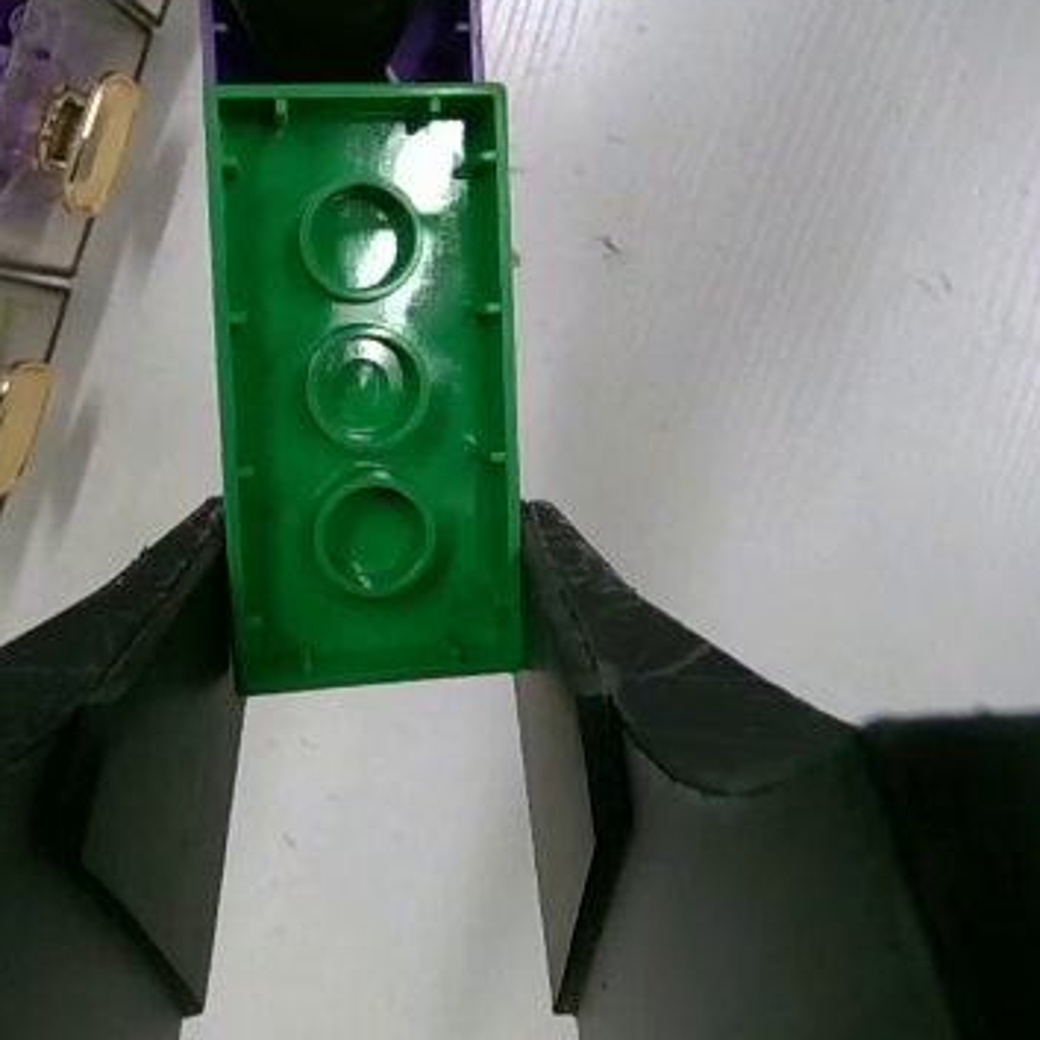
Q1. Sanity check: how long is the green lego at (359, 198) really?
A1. ~6.3 centimeters.

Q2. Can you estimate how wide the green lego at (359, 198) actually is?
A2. ~3.1 centimeters.

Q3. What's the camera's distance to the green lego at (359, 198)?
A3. ~12.5 centimeters.

